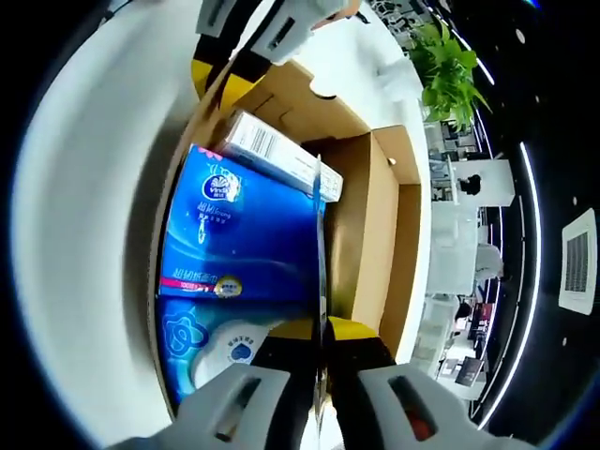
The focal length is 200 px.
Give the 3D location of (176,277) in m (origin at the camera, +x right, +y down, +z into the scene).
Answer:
(-0.080, 0.029, 0.094)

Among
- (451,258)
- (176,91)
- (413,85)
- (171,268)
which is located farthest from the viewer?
(451,258)

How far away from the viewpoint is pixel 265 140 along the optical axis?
0.135 metres

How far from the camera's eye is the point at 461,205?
2.664 ft

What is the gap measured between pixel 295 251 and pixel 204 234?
76 millimetres

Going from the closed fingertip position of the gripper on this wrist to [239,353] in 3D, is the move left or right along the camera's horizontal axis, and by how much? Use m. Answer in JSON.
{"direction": "left", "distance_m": 0.063}

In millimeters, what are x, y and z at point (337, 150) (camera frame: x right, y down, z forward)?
(29, -91, 217)

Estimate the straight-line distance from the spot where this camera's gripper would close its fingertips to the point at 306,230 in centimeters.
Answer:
7.3

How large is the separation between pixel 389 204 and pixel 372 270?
103mm

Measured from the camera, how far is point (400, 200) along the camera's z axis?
1.013 feet

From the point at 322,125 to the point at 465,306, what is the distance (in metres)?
3.136

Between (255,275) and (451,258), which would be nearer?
(255,275)

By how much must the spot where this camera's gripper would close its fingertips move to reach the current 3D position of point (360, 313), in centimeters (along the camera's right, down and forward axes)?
(3.7, 3.1, 5.8)

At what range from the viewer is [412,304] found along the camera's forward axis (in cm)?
59.8

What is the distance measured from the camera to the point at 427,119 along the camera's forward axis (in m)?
0.466

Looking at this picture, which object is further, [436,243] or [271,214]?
[436,243]

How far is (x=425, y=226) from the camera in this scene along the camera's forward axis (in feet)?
2.280

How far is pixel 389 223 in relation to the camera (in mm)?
266

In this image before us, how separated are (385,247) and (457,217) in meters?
0.852

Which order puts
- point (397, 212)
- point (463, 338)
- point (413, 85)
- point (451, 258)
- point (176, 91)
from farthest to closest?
point (463, 338)
point (451, 258)
point (413, 85)
point (397, 212)
point (176, 91)

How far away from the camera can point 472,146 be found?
377.7cm

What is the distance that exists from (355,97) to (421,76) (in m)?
0.260

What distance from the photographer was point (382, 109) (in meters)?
0.451

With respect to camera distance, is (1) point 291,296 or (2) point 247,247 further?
(1) point 291,296

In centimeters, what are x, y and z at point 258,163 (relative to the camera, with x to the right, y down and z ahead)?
(-4.0, -4.8, 13.7)

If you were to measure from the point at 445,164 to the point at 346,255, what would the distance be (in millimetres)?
4033

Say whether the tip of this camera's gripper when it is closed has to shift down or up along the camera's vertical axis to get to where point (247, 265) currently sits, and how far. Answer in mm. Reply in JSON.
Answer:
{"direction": "up", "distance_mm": 30}
